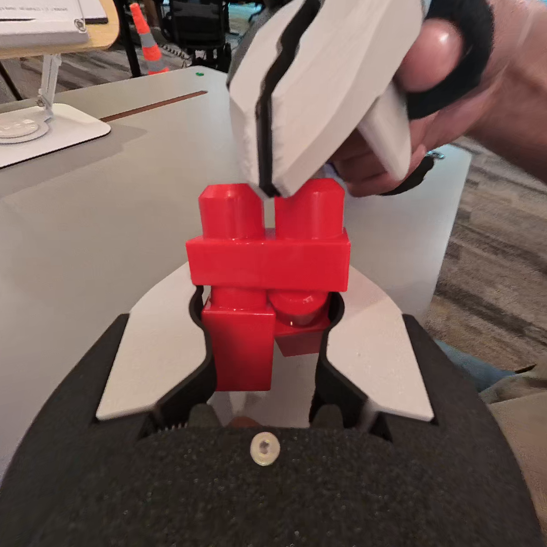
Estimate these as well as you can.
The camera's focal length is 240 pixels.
the spot at pixel <165, 32> z distance from camera (cm) = 224
the spot at pixel <379, 213> z distance from camera (cm) = 35
the red two-stud block at <267, 262> z distance from camera (cm) = 9
the spot at pixel <482, 380> z distance from camera (cm) = 35
the spot at pixel <433, 46> z distance from camera (cm) = 7
the spot at pixel <318, 322> z distance from camera (cm) = 10
depth offset the spot at pixel <165, 237> relative to the spot at pixel <338, 201> (cm) = 20
the red two-stud block at <267, 262> to the spot at pixel <338, 201> dist (cm) = 3
